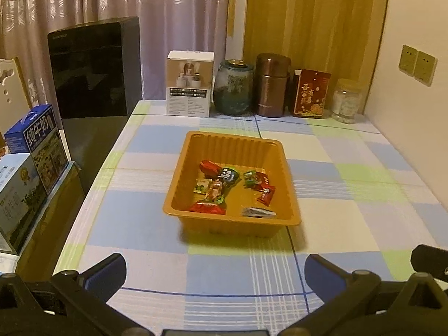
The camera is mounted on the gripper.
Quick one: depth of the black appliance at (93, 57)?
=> 84.6 centimetres
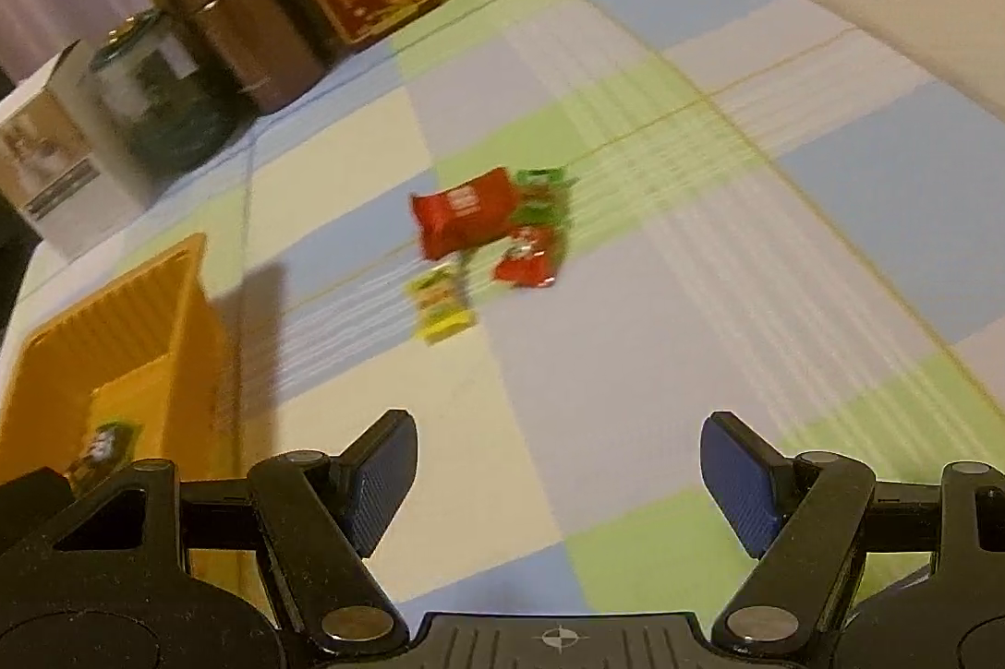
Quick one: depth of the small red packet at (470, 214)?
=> 38.5 centimetres
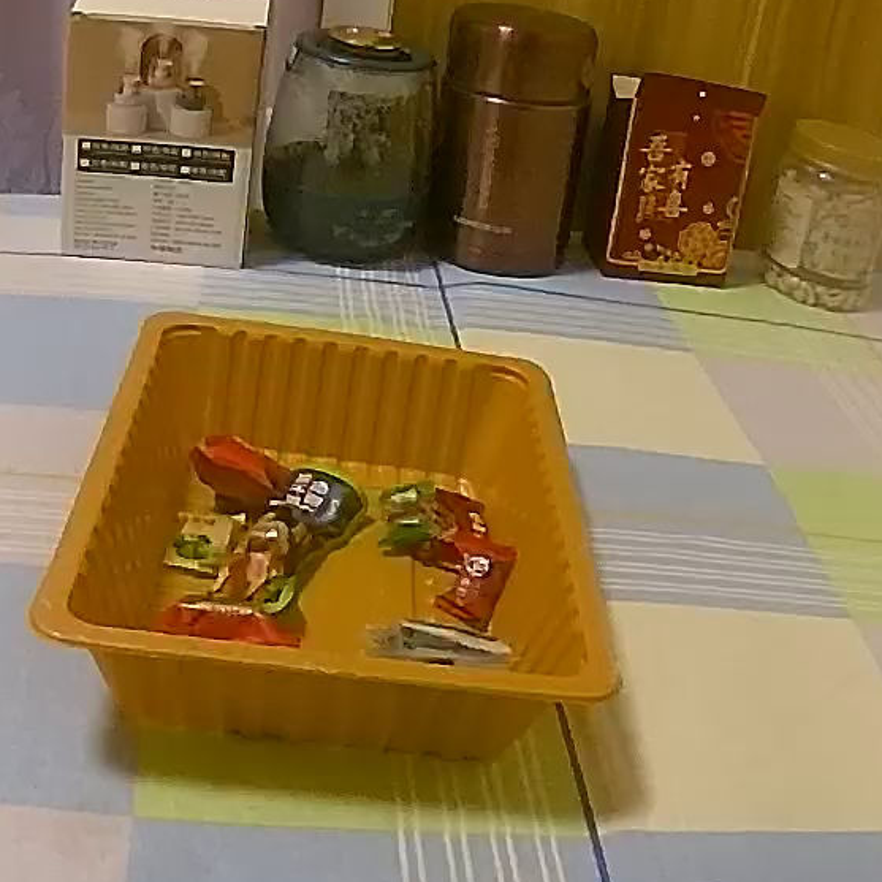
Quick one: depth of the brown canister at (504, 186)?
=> 81.5 centimetres
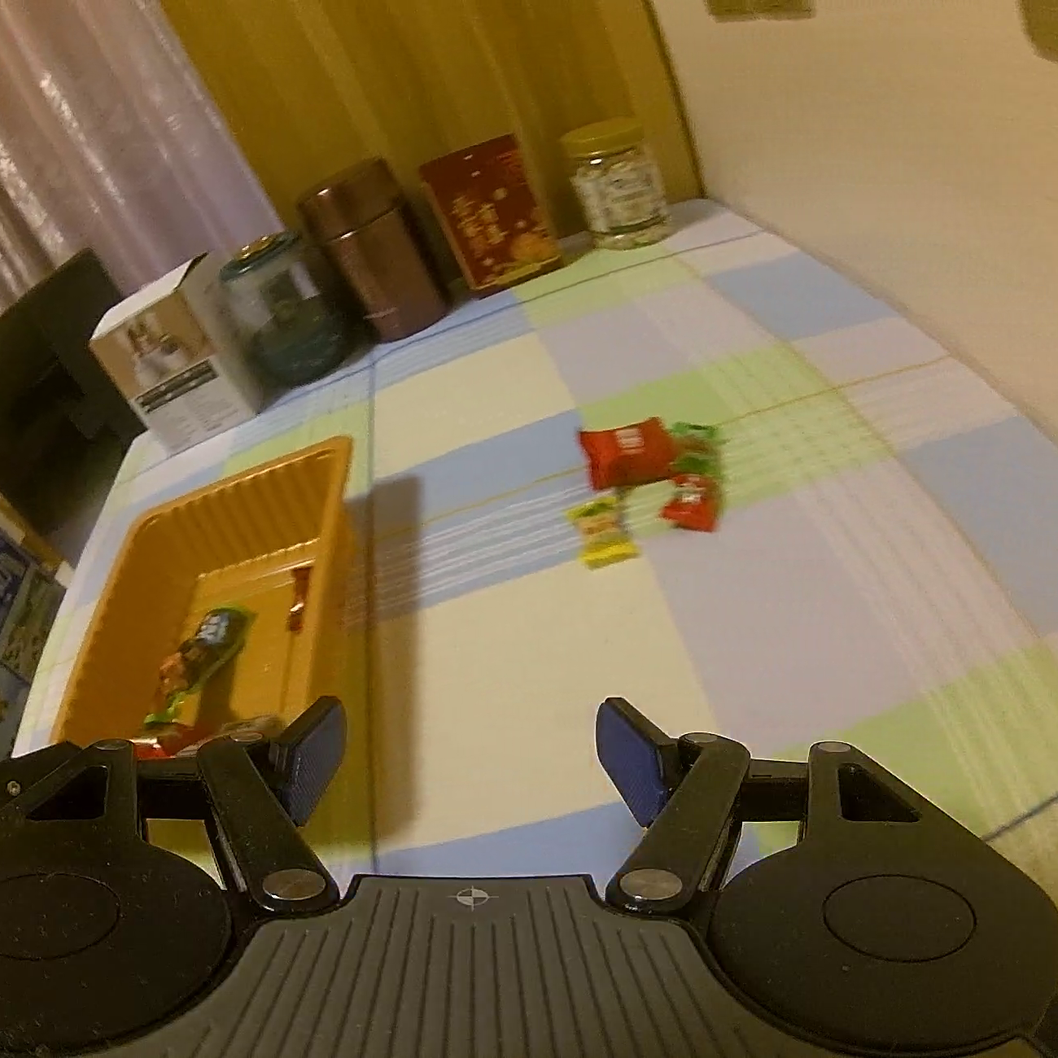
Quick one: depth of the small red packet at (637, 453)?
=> 35.1 centimetres
